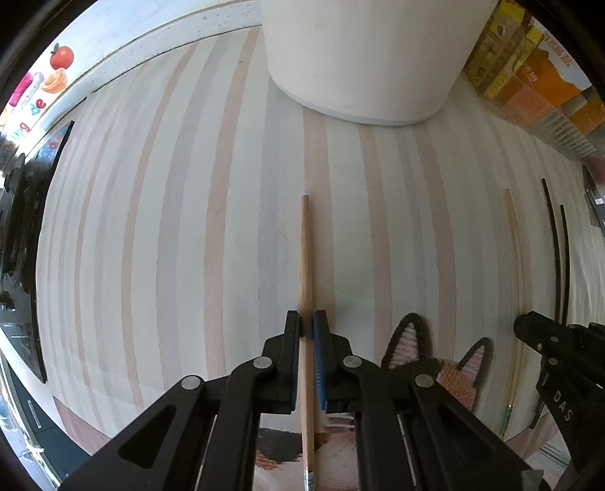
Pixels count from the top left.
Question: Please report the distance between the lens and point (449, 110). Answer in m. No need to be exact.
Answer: 0.14 meters

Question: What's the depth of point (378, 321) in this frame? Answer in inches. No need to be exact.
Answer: 5 inches

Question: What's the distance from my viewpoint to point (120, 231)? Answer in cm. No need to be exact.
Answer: 13 centimeters

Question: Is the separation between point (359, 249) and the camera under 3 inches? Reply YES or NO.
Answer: NO

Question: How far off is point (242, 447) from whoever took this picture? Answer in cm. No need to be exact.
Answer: 4 centimeters

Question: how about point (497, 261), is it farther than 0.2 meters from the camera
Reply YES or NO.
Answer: NO

